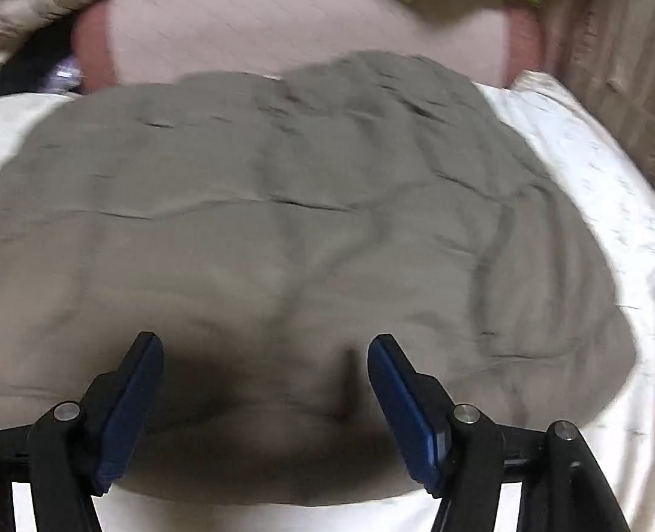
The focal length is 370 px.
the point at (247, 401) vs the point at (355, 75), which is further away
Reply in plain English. The point at (355, 75) is further.
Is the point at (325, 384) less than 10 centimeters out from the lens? No
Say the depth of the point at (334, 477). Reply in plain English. The depth is 12.3 centimeters.
